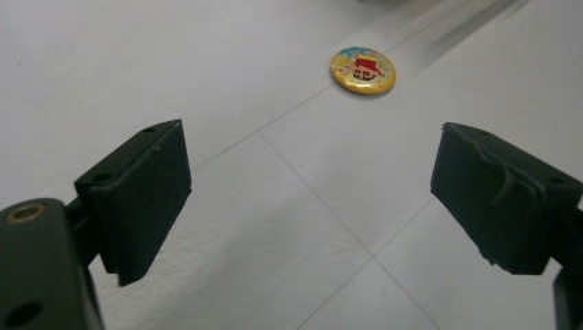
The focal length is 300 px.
From the camera, how far is the yellow badge located at (362,69), in mm? Number only.
=> 195
which of point (76,143) and point (509,29) does the camera see from farther away
=> point (509,29)
What distance is point (90,40) from the camera at, in mm? Number only.
=> 205
What's farther from the viewpoint: point (238,260) or point (30,118)?
=> point (30,118)
How far away does point (399,123) sit from the point where this was shot, in mm? Number only.
=> 182
I'm checking: point (327,101) further than 320 millimetres from the camera?
=> No
